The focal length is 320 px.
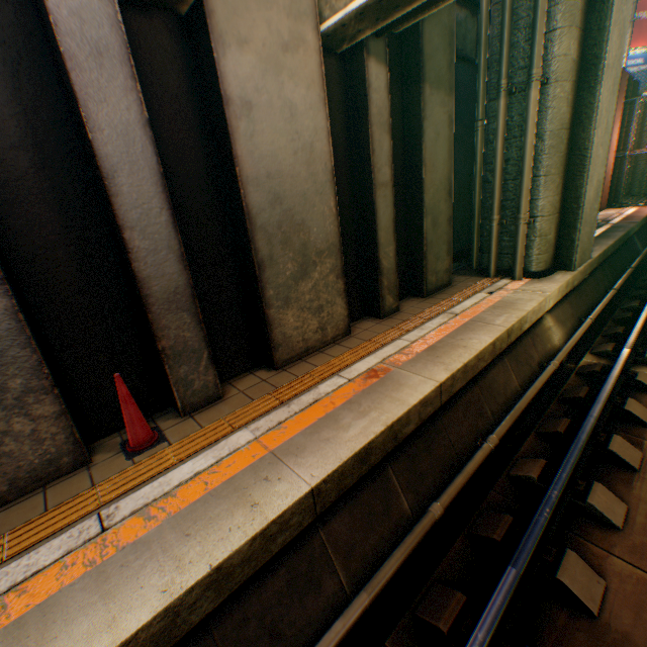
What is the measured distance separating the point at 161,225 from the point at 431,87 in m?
5.35

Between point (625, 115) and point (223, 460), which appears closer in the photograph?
point (223, 460)

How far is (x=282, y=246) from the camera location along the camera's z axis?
430cm

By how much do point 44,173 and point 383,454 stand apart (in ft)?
13.6

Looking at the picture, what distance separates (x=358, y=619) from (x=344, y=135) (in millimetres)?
5993

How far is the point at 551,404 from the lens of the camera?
507cm

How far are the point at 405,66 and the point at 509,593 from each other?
728 cm

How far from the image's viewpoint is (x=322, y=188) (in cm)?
457

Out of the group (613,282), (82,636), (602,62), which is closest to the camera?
(82,636)

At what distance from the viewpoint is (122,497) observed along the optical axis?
2.79 metres

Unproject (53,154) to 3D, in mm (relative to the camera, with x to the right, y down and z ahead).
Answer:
(-2447, -1532, 2928)

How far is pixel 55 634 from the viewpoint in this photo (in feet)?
6.24

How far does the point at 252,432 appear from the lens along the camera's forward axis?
3400 millimetres

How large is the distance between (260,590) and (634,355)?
283 inches

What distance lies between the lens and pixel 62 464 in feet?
10.2

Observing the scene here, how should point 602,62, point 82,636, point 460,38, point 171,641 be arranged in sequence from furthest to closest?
point 460,38
point 602,62
point 171,641
point 82,636

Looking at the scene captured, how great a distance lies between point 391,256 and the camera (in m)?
5.85

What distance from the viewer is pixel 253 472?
2.89 m

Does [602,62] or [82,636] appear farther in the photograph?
[602,62]

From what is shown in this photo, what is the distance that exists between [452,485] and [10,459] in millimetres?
4307

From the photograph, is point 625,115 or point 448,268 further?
point 625,115

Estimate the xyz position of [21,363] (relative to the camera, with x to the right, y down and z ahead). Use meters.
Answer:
(-2.59, 0.34, 2.77)

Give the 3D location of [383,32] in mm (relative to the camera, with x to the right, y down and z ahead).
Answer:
(848, -4099, 4562)
